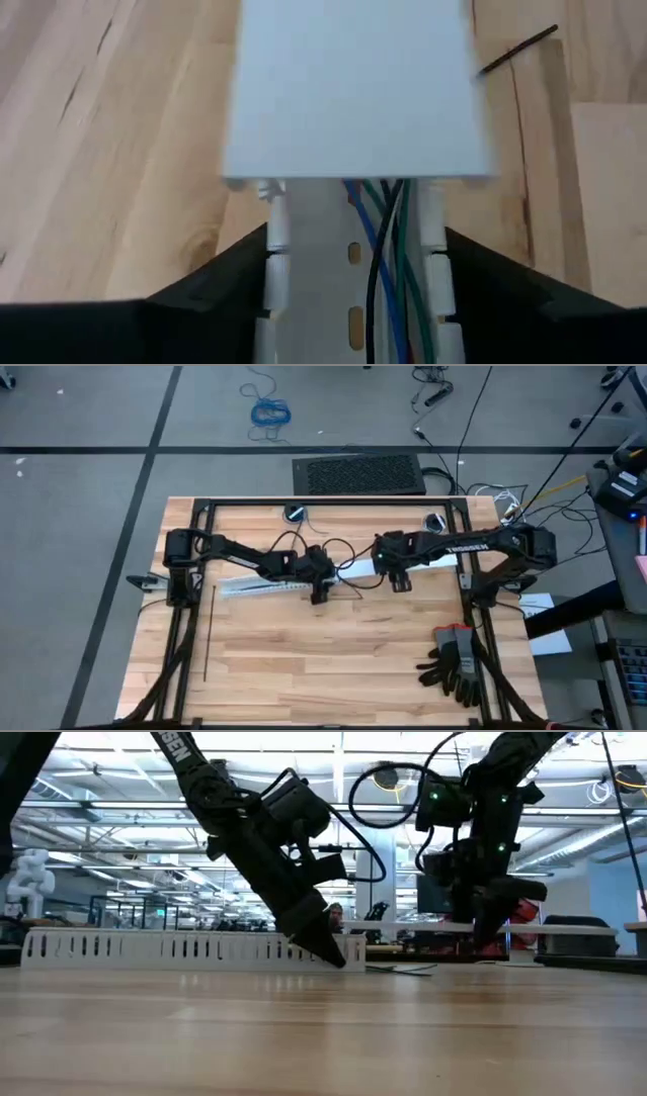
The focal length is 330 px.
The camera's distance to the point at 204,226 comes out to 14 cm.
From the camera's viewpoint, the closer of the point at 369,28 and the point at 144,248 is the point at 369,28.
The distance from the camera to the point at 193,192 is 15 cm.
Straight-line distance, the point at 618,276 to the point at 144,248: 18 cm.
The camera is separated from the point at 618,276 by 11 cm.
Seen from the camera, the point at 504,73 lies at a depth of 14 cm.
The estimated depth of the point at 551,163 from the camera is 13 cm.
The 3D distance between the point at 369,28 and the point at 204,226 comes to 10 cm.
